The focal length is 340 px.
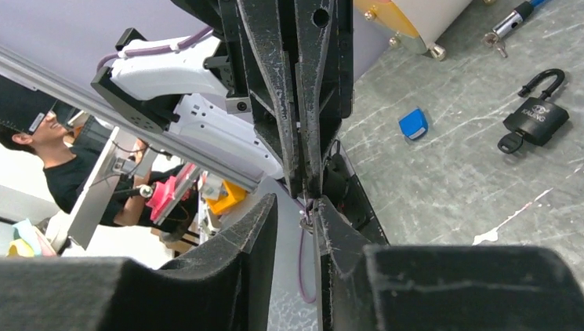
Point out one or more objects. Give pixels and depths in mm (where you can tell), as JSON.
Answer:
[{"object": "black padlock", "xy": [537, 119], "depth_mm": 402}, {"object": "key", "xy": [306, 221]}]

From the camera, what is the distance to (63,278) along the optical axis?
0.110 feet

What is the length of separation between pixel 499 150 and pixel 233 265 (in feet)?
1.587

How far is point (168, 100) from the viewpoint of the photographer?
0.494 metres

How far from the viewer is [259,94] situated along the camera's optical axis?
0.187 metres

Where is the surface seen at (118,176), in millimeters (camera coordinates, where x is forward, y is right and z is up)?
(1009, -501, -30)

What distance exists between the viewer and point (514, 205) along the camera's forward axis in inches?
15.88

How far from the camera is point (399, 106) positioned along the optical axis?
0.654 metres

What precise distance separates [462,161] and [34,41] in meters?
0.825

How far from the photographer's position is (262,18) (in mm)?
158

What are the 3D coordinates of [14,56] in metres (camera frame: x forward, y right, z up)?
(0.694, -0.551, 0.216)

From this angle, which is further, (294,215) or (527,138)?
(294,215)

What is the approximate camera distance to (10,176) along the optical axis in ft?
9.173

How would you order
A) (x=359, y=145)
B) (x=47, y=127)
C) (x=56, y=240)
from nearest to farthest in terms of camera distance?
1. (x=359, y=145)
2. (x=47, y=127)
3. (x=56, y=240)

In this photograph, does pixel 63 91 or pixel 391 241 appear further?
pixel 63 91

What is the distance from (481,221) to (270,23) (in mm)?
398

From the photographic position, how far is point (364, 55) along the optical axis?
2.604 ft

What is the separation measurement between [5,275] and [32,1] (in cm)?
83.2
